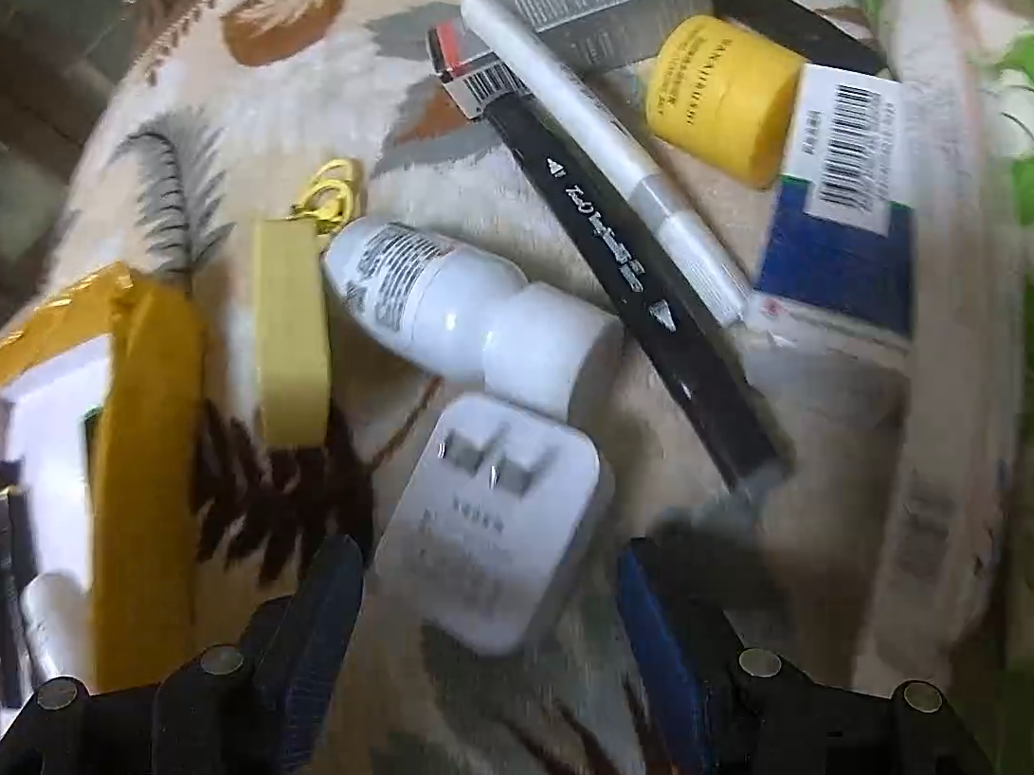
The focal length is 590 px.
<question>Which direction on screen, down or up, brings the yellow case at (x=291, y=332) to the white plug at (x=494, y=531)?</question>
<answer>down</answer>
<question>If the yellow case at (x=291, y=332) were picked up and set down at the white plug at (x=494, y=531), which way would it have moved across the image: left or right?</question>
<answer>right</answer>
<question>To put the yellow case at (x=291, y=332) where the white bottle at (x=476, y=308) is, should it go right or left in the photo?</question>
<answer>right</answer>
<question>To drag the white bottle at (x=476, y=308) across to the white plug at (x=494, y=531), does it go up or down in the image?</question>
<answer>down</answer>
